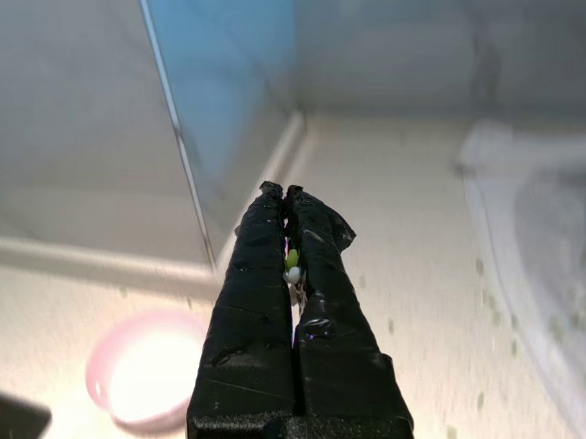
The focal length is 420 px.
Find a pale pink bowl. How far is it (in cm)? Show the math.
Position in the image: (152, 326)
Edges: (128, 427), (155, 311)
Size in the image = √((155 - 128)² + (427 - 311)²) = 119 px
Real size ≈ 11.2 cm
Depth = focal length · real size / size in the image = 420 · 11.2 / 119 = 39.5 cm
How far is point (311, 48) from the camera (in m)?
0.676
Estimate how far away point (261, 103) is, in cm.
56.2
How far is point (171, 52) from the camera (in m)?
0.339
